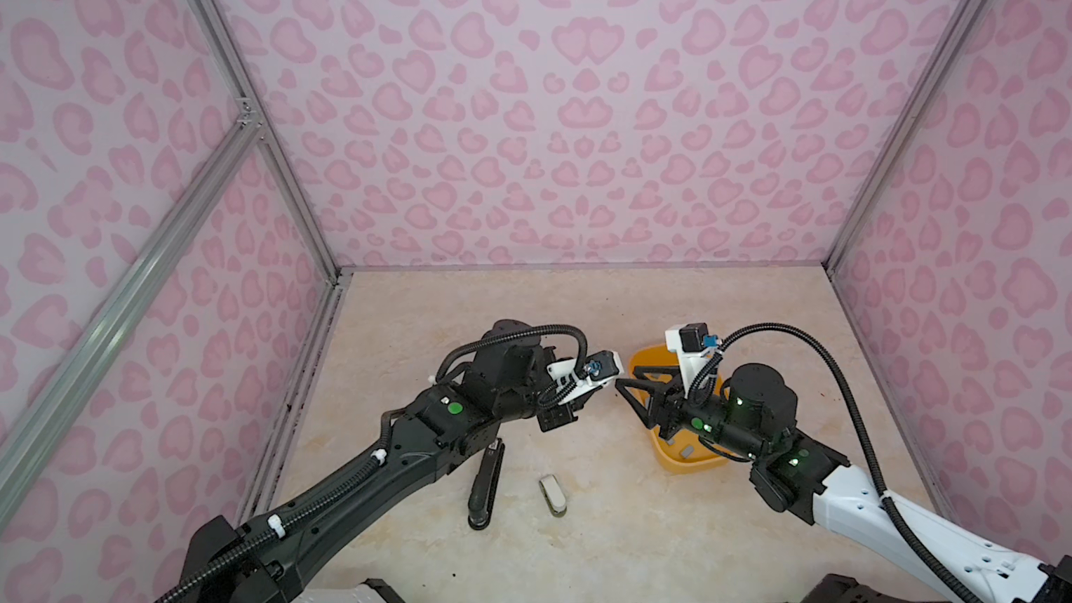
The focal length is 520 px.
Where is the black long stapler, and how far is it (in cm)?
(485, 481), 86.8 cm
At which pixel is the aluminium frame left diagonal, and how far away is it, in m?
(248, 128), 0.915 m
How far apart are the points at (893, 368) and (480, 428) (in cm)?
92.5
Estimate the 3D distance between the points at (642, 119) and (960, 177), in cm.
54.9
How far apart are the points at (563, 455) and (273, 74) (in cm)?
84.5
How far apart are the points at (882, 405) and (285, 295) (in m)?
1.222
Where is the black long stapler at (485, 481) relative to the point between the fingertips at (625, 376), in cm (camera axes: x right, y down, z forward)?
-21.5, 18.7, 11.7
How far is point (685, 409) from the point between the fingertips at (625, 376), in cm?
10.9
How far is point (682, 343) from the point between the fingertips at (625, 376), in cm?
12.0
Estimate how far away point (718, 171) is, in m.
1.083
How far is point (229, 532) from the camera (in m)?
0.423
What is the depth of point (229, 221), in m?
0.909
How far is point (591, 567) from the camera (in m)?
0.821
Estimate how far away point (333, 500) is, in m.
0.456
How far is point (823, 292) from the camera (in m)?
1.199
